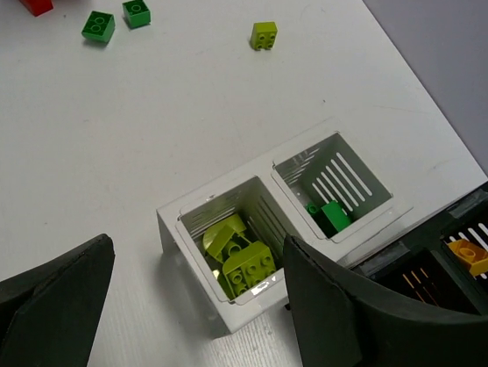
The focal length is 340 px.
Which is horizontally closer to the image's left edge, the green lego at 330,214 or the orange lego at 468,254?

the green lego

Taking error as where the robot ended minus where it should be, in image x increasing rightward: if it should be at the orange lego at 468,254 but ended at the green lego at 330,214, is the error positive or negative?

negative

